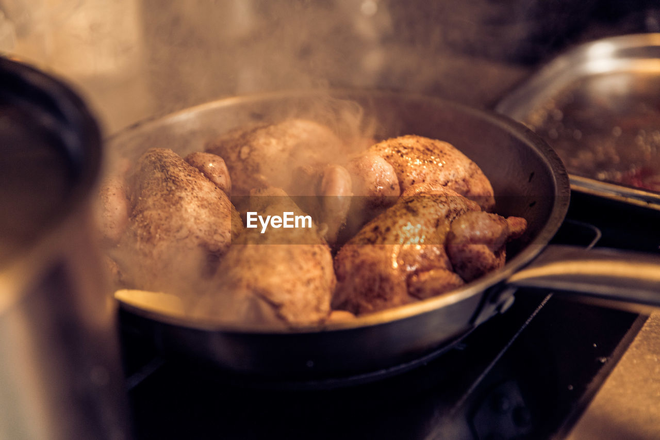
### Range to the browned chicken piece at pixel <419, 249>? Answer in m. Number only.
0.361

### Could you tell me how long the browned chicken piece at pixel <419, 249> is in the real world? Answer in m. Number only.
0.127

